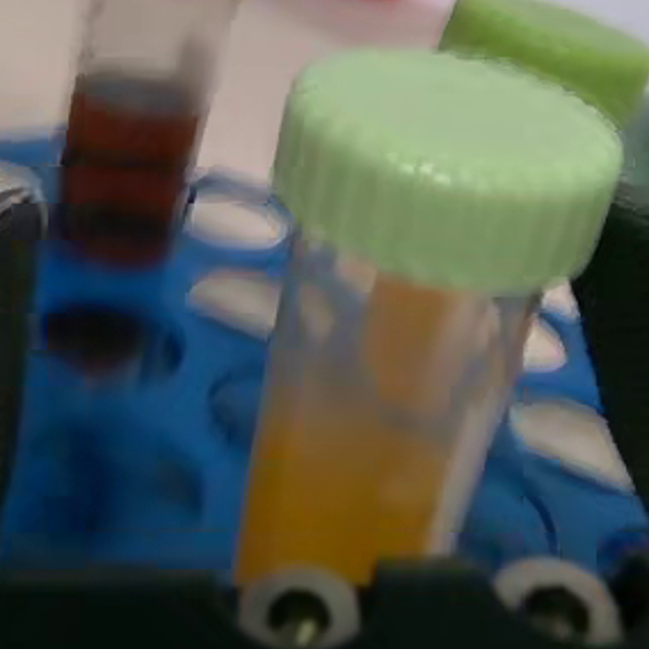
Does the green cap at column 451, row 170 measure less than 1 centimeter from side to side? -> no
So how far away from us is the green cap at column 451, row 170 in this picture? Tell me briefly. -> About 7.8 centimeters from the camera.
